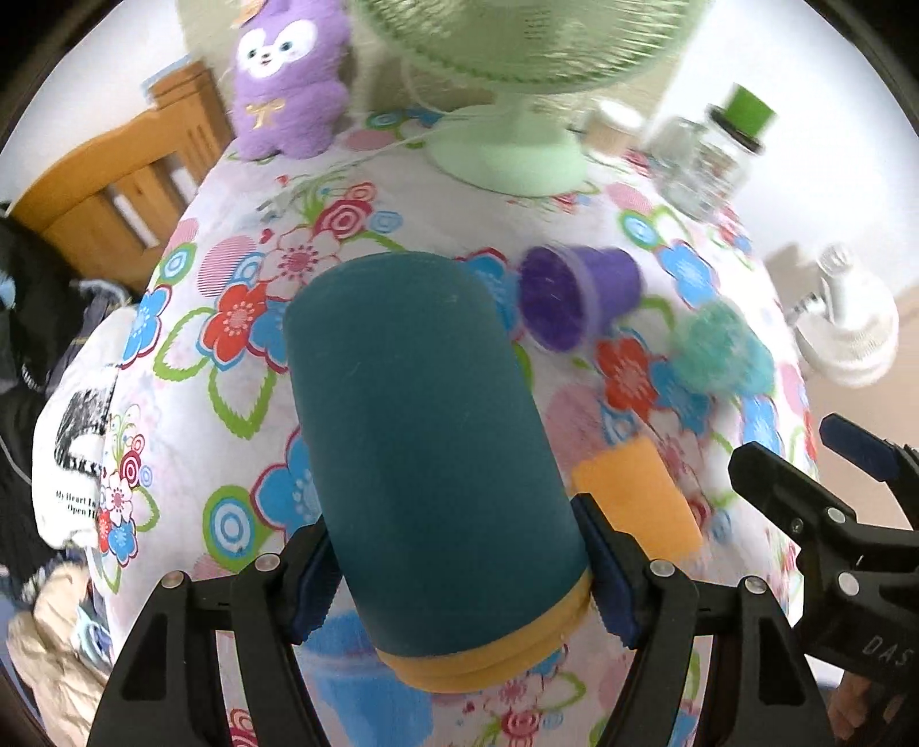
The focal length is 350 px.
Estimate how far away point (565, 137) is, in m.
0.305
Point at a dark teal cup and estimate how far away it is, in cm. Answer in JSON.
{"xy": [425, 449], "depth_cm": 7.1}
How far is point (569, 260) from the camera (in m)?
0.181
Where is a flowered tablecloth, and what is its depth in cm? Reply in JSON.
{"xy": [242, 437], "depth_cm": 20.4}
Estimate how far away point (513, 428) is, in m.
0.082
